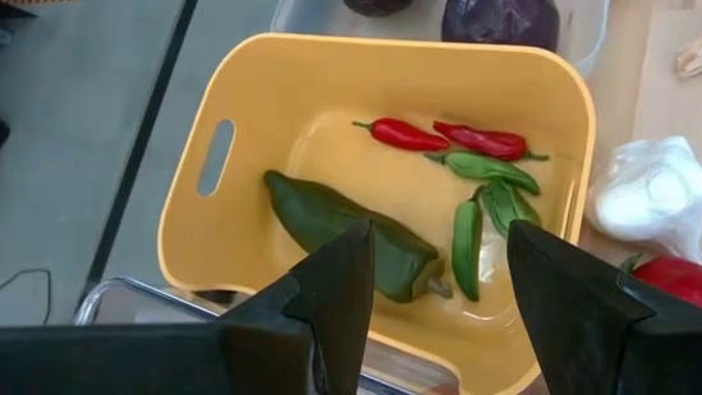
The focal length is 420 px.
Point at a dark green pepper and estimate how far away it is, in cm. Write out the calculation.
Location: (315, 211)
Opposite edges: (267, 187), (451, 293)
Span in the image = √((451 - 267)² + (293 - 187)²) = 212 px
True span ≈ 13.4 cm
Distance from the camera = focal length · true span / span in the image = 420 · 13.4 / 212 = 26.5 cm
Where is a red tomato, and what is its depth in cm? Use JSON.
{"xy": [675, 275], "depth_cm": 16.2}
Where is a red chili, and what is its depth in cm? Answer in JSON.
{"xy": [394, 132], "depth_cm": 26.3}
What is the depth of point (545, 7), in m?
0.220
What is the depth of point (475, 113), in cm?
24.0
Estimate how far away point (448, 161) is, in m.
0.250
